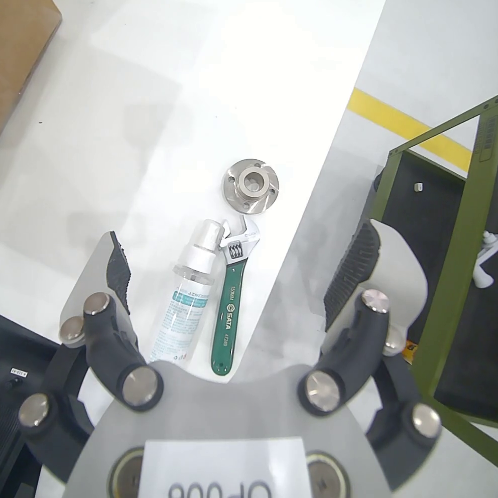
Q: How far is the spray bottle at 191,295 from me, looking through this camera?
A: about 0.205 m
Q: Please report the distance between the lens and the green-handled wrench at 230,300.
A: about 0.234 m
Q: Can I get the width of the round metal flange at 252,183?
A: about 0.057 m
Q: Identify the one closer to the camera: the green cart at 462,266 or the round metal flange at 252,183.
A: the round metal flange
